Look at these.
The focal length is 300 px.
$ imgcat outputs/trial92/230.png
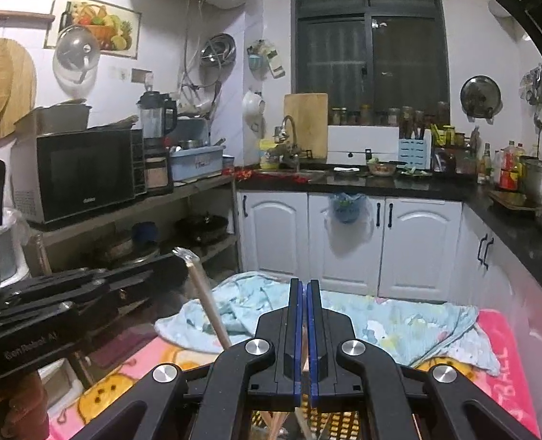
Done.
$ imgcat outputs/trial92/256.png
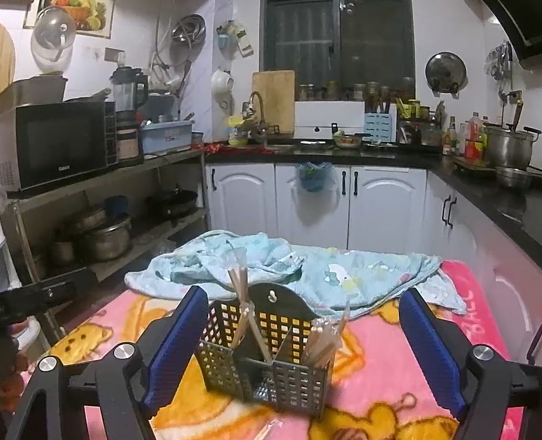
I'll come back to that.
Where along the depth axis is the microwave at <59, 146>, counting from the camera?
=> Somewhere near 77 cm.
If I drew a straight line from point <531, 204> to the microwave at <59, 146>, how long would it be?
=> Estimated: 144 cm.
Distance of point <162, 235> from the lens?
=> It's about 135 cm away.
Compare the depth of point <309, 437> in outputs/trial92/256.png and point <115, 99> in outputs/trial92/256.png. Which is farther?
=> Point <115, 99> in outputs/trial92/256.png lies farther out.
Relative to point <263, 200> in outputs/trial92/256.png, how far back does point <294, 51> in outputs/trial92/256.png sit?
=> by 36 cm
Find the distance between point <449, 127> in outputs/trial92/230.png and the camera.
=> Close to 155 cm.
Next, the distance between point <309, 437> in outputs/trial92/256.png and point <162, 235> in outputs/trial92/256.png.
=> My estimate is 122 cm.
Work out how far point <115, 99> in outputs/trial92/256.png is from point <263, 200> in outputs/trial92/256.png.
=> About 97 cm apart.
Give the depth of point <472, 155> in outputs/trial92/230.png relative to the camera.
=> I'd say 150 cm.
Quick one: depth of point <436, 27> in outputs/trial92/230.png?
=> It's roughly 150 cm from the lens.
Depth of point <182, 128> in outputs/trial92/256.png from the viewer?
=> Approximately 152 cm.
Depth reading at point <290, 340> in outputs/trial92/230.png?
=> Close to 9 cm.
